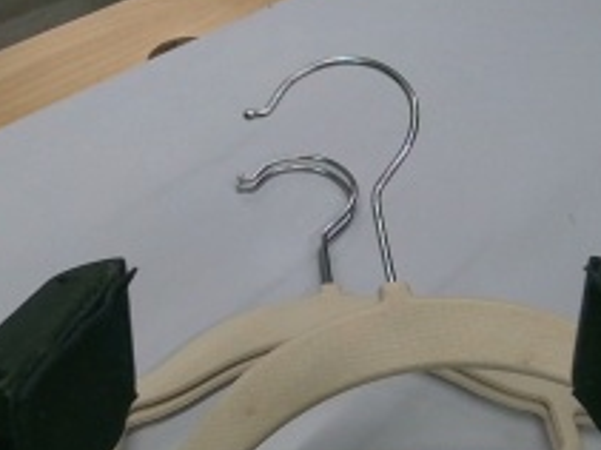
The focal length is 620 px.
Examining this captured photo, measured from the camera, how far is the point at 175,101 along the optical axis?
0.321 m

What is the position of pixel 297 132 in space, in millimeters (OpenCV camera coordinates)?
(-2, -45, 308)

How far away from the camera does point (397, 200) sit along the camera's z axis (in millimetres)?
280

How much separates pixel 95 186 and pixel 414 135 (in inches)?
6.05

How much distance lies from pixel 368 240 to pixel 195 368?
92 mm

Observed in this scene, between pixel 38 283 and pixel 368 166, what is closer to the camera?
pixel 38 283

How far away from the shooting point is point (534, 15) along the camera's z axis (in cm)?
38.6

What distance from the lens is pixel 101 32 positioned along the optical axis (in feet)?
1.302

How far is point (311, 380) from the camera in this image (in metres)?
0.148

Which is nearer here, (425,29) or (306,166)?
(306,166)

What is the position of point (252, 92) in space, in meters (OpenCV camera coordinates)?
(-0.026, -0.069, 0.328)

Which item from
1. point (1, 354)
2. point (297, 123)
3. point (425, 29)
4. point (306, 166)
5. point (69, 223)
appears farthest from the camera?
point (425, 29)

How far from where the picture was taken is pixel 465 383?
0.709 feet

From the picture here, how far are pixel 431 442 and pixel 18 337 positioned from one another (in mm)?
165

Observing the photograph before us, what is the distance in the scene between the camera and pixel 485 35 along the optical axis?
369 mm

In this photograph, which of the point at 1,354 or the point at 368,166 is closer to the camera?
the point at 1,354

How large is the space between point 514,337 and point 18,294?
185 millimetres

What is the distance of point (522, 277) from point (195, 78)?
195 millimetres

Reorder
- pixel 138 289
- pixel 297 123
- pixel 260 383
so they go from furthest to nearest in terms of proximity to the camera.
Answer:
pixel 297 123
pixel 138 289
pixel 260 383

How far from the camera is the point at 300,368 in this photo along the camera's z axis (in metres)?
0.147

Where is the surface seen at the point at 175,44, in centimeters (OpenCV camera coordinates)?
(-7.8, -11.2, 38.9)

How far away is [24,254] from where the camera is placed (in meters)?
0.252

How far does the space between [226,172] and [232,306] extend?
75 millimetres
